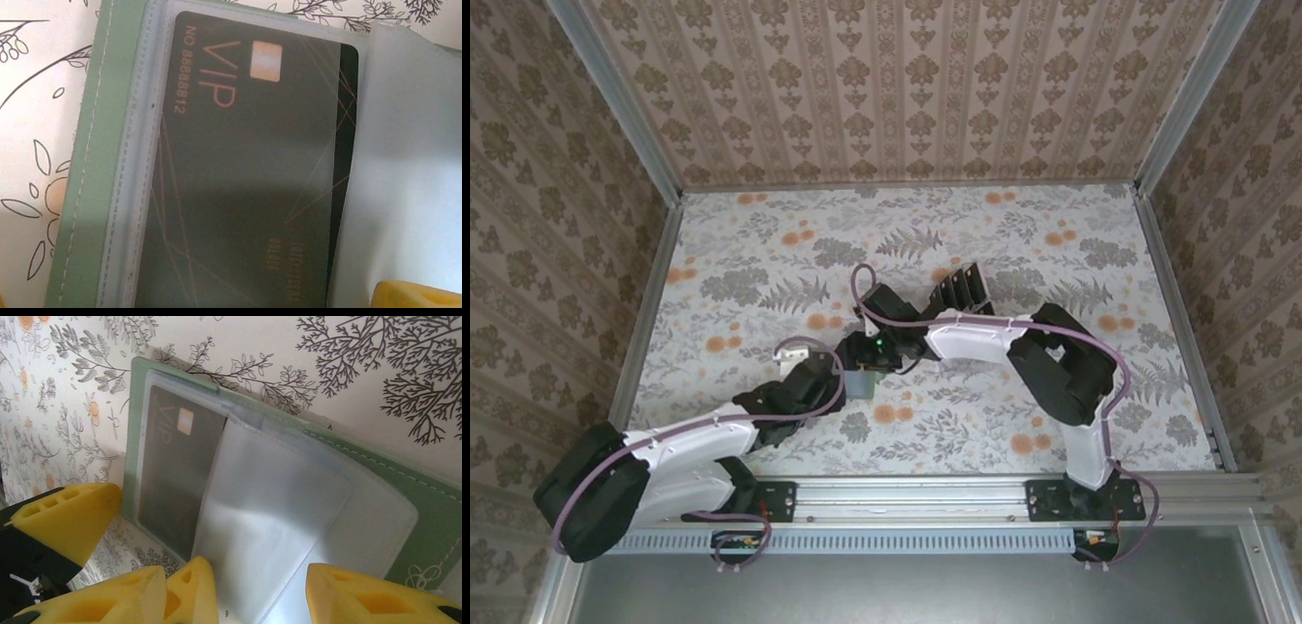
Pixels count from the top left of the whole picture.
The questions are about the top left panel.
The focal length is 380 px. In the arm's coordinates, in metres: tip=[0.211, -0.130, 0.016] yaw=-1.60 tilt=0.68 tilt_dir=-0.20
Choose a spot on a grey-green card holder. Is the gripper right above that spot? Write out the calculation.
Grey-green card holder: at (73, 220)
Going straight down, the gripper lands at: (185, 300)
Gap right in the picture ~ -0.028 m
Gap up in the picture ~ 0.019 m
Picture right, in the arm's axes = (cos(yaw), sin(yaw)) = (cos(-1.60), sin(-1.60)) = (-0.029, -1.000)
Picture up, in the arm's axes = (-sin(yaw), cos(yaw)) = (1.000, -0.029)
Move = gap right * picture right + gap up * picture up = -0.028 * (-0.029, -1.000) + 0.019 * (1.000, -0.029) = (0.020, 0.027) m
Goal = tip + move = (0.211, -0.130) + (0.020, 0.027) = (0.231, -0.103) m
Length of the move = sqrt(0.020**2 + 0.027**2) = 0.034 m
Lined up (within 0.02 m)? 0.034 >= 0.02, so no
